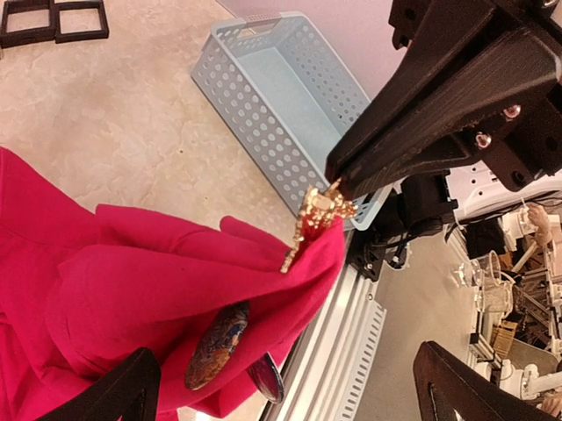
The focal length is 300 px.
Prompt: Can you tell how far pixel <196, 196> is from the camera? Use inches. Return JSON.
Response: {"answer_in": 12.7}

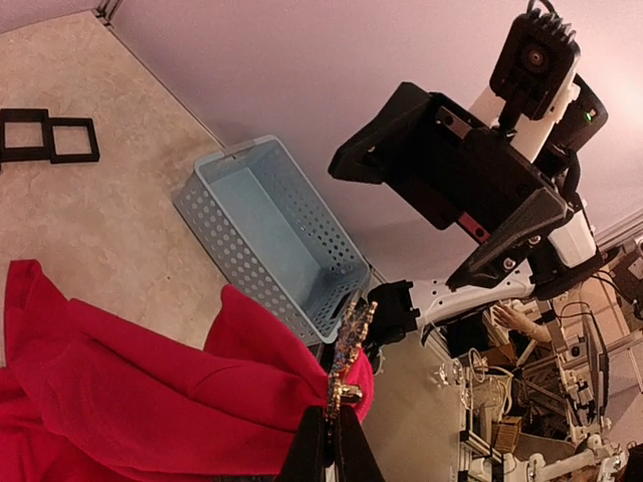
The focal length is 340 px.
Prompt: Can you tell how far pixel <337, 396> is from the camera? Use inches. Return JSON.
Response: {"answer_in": 3.4}

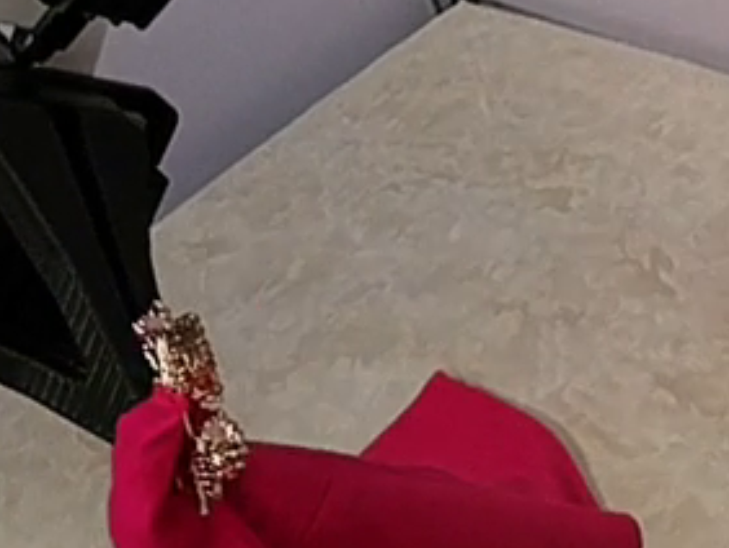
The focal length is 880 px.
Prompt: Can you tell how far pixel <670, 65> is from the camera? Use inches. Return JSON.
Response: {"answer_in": 28.2}

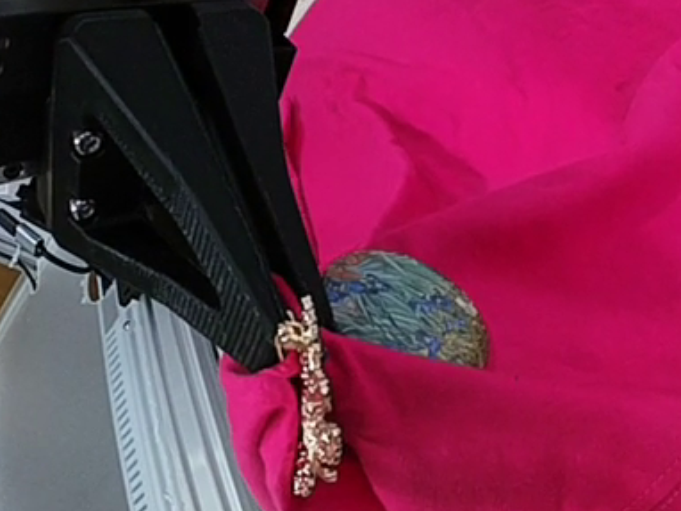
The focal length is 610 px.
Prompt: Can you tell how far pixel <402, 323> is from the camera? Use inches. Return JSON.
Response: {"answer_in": 5.3}

